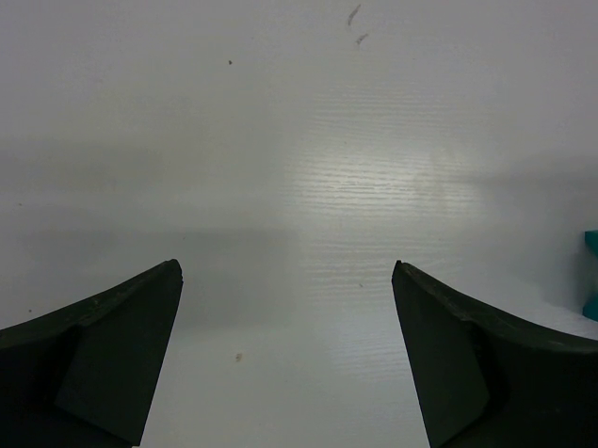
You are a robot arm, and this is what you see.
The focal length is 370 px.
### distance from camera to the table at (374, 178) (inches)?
Roughly 10.8 in

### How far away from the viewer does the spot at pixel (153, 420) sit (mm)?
Roughly 268 mm

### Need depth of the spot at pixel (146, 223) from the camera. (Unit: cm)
Roughly 25.3 cm

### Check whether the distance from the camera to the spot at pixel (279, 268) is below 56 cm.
Yes

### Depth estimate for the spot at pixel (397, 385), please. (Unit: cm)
Roughly 29.5 cm

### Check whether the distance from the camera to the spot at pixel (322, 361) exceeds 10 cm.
Yes

